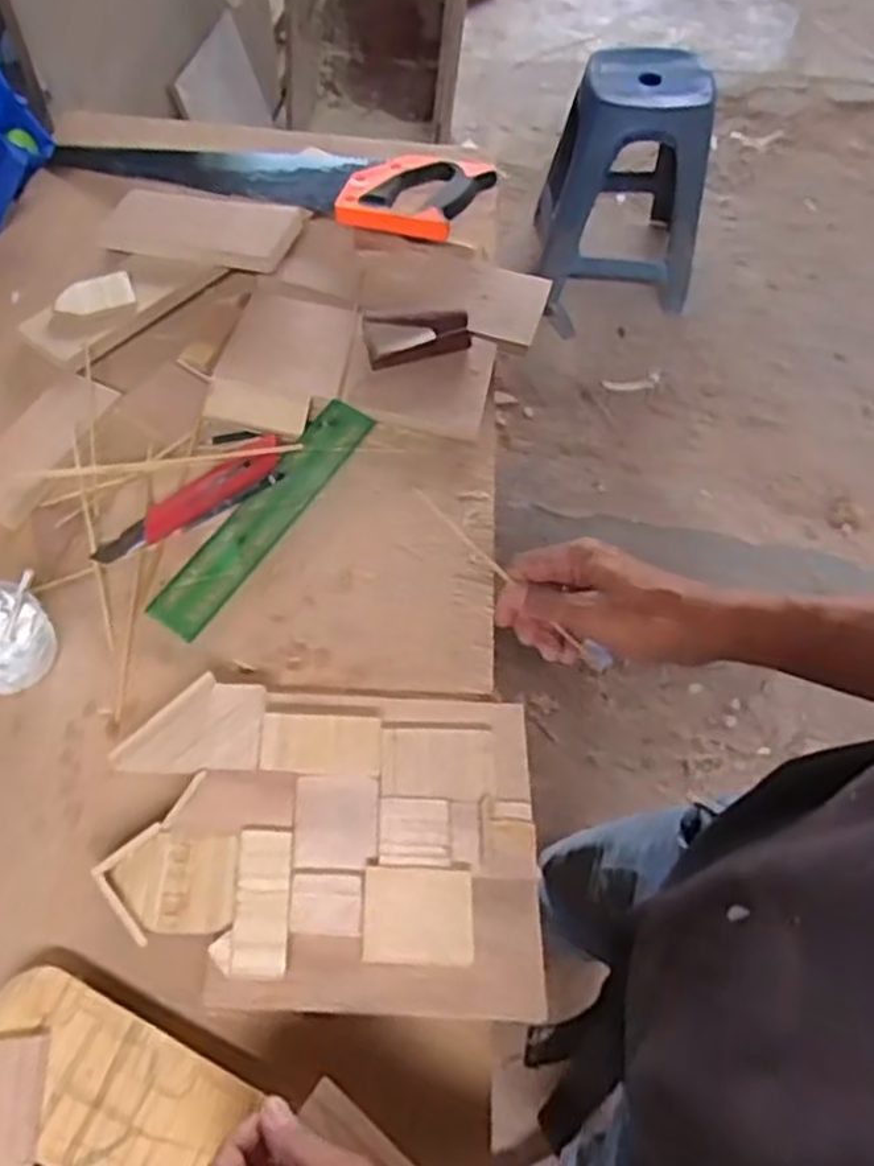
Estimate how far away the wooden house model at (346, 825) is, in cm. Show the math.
Opposite edges: (92, 870), (536, 870)
Physical size ≈ 28.7 cm
Apparent size = 536 - 92 = 444 px
Focal length ≈ 870 px
Distance = focal length × physical size / apparent size = 870 × 28.7 / 444 = 56.2 cm
